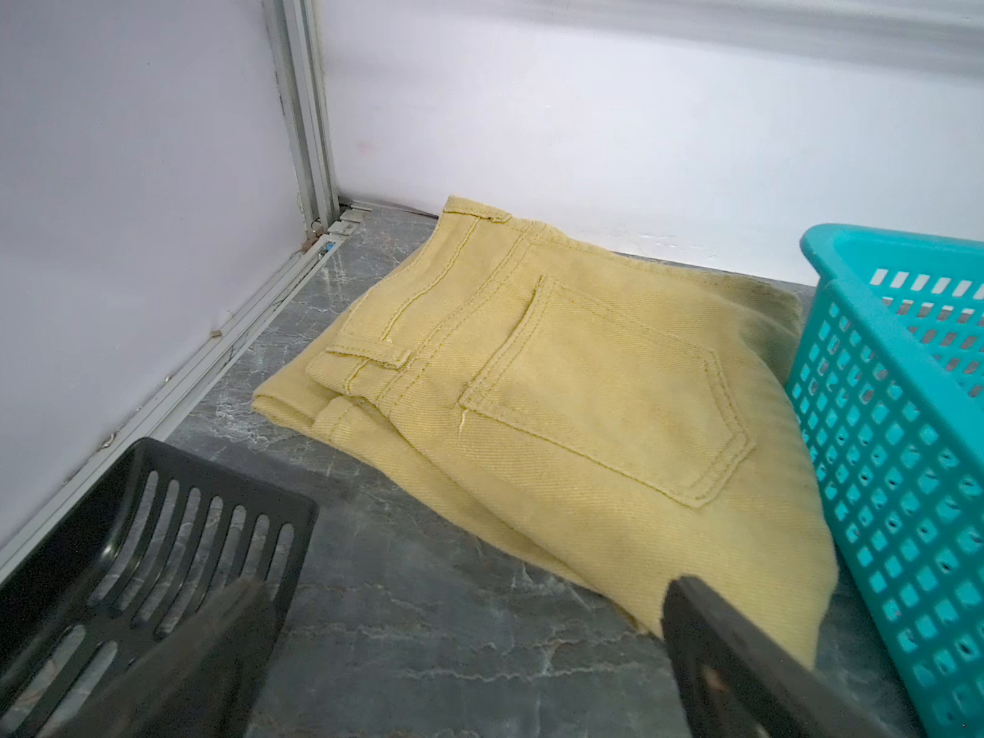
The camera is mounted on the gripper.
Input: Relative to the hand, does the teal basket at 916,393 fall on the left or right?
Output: Right
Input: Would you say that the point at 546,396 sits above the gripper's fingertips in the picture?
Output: Yes
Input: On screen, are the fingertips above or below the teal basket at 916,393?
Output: Below
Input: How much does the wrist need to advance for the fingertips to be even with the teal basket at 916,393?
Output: ~0.060 m
